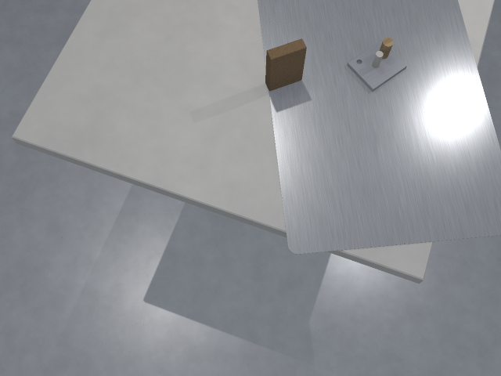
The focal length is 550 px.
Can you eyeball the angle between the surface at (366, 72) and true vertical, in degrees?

approx. 90 degrees

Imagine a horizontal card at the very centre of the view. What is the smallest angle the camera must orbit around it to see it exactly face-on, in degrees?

approx. 21 degrees

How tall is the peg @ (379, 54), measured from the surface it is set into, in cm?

approx. 3.3 centimetres

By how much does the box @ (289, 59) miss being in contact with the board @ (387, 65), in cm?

approx. 8.5 centimetres

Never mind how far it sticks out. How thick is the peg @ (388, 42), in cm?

approx. 1.8 centimetres

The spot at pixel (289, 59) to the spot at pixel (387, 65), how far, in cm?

approx. 19.1 centimetres

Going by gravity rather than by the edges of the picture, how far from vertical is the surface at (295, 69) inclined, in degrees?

approx. 0 degrees

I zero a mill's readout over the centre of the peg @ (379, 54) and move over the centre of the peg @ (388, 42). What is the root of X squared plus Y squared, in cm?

approx. 2.6 centimetres

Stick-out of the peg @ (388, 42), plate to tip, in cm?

approx. 3.6 centimetres

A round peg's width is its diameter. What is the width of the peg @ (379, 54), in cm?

approx. 1.2 centimetres

